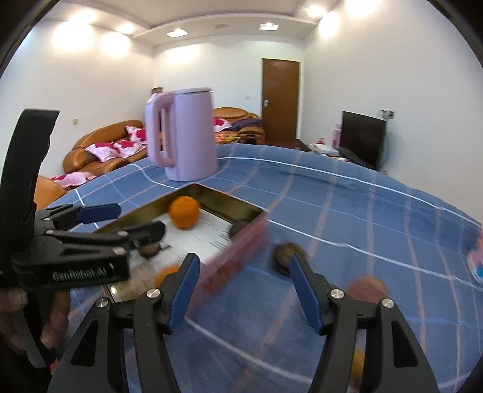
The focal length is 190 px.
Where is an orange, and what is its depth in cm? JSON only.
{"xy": [183, 210], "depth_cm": 25.4}
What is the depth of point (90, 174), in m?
1.242
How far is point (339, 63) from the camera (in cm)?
170.1
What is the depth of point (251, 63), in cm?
322.5
